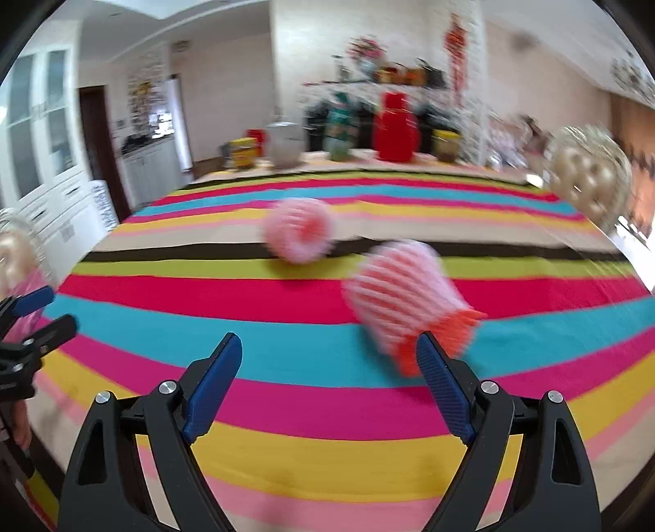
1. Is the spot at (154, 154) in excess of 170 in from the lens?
no
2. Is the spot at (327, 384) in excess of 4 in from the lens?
yes
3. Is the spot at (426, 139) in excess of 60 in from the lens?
yes
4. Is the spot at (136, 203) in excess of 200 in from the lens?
no
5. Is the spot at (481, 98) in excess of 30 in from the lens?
yes
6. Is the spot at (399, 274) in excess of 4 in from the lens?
yes
